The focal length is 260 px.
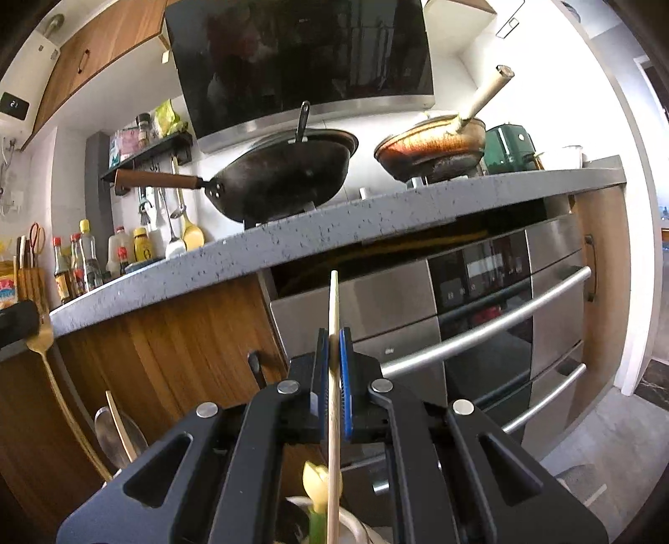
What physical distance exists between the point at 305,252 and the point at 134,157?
877mm

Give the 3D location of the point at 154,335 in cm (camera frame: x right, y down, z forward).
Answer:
(-24.3, 8.4, 28.5)

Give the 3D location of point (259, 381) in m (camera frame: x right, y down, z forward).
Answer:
(-0.086, 0.129, 0.282)

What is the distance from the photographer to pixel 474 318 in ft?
1.064

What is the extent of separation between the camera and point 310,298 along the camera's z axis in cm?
30.0

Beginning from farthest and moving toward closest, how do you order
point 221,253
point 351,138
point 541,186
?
point 351,138 → point 541,186 → point 221,253

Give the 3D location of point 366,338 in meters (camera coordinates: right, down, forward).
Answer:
(0.043, 0.079, 0.312)

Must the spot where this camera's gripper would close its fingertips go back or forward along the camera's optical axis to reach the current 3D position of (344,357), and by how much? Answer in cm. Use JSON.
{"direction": "back", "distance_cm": 3.1}

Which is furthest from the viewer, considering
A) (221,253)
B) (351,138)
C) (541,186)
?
(351,138)

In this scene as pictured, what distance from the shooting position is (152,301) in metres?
0.254

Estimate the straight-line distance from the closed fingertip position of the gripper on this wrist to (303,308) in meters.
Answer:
0.175

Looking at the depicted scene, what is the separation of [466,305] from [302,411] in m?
0.317

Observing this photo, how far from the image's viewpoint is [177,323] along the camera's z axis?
28.7 centimetres

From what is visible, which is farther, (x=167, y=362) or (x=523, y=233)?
(x=523, y=233)

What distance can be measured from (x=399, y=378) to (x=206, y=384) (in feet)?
0.859

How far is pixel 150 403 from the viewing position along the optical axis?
0.292 metres

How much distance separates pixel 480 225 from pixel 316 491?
46.3cm

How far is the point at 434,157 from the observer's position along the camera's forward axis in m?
0.508

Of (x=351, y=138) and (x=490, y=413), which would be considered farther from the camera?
(x=351, y=138)

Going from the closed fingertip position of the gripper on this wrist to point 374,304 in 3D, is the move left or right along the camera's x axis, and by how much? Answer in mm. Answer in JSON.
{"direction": "right", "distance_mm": 51}

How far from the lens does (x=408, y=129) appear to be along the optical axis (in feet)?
1.629

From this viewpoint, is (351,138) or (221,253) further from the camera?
(351,138)

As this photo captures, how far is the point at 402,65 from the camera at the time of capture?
0.680m

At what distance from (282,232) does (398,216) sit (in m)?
0.126

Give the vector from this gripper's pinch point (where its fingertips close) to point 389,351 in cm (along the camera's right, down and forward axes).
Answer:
(7.4, 6.3, 18.6)

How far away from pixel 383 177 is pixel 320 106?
34.0 centimetres

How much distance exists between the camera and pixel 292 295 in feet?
0.983
